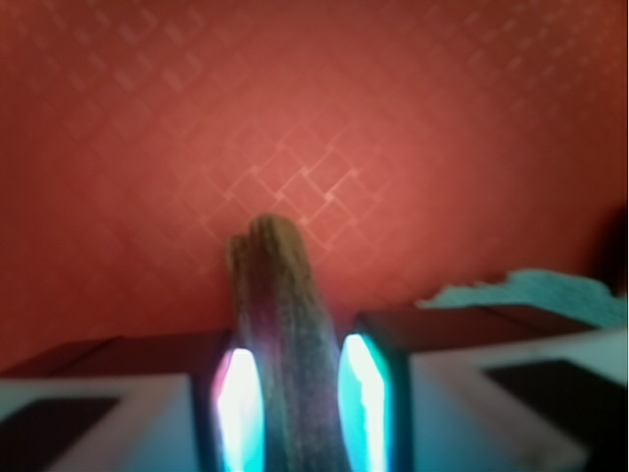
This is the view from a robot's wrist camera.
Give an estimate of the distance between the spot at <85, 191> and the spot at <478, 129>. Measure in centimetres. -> Approximately 10.9 centimetres.
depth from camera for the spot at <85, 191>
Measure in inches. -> Somewhere near 3.3 inches.
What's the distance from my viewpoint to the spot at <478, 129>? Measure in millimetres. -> It's about 88 millimetres away.
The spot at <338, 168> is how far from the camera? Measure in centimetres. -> Roughly 8.6 centimetres from the viewpoint.
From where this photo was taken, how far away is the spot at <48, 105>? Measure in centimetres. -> Estimated at 8.2 centimetres.
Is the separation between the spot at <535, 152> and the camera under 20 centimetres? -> Yes.
